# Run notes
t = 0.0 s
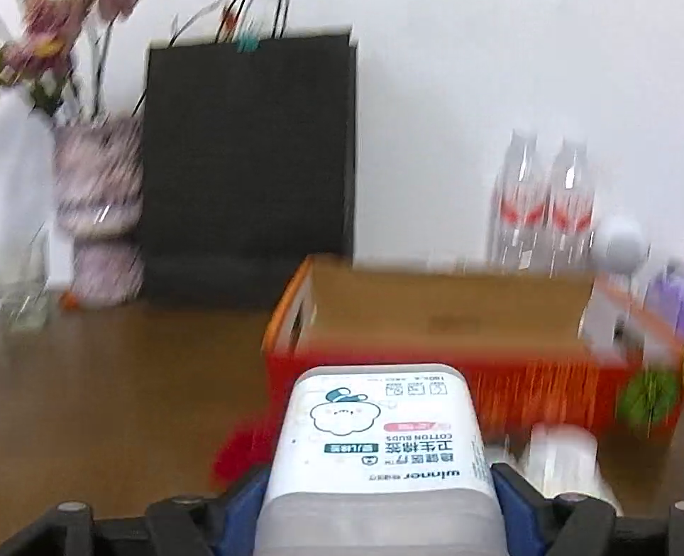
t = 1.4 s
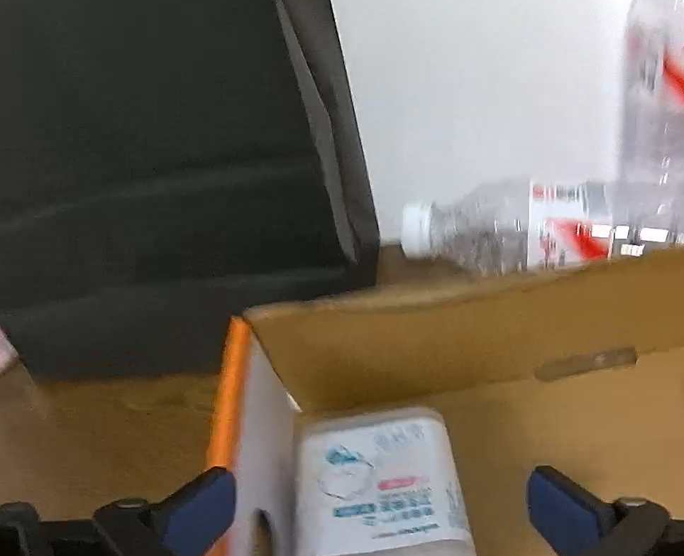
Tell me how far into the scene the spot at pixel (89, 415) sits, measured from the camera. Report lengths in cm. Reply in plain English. I'd estimate 29.9 cm.
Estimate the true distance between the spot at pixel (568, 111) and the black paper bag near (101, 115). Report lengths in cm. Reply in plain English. approx 27.0 cm
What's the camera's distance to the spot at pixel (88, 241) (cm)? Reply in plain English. It's 25.9 cm away.
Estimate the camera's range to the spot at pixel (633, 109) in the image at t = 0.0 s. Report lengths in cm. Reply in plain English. Somewhere near 60.6 cm.
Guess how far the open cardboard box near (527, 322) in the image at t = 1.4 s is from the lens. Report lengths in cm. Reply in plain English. About 22.7 cm from the camera.
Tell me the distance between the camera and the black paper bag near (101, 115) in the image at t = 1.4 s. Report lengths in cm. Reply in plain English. Depth: 21.4 cm.
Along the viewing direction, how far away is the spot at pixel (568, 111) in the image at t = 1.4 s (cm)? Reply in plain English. Close to 30.8 cm.
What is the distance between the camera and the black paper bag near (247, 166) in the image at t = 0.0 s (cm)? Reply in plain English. It's 57.1 cm away.
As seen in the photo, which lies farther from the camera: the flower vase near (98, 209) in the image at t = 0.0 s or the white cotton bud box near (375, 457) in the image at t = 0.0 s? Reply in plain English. The flower vase, it's more distant.
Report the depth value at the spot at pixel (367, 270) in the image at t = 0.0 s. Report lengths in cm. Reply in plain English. Around 55.2 cm.
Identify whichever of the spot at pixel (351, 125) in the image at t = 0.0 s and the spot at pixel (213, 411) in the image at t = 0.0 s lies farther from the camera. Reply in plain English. The spot at pixel (351, 125) in the image at t = 0.0 s is further away.
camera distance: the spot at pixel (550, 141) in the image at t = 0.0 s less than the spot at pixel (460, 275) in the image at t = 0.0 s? no
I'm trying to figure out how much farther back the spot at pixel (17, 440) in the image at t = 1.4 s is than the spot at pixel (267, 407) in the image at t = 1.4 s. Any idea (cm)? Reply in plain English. I'd say 7.8 cm.
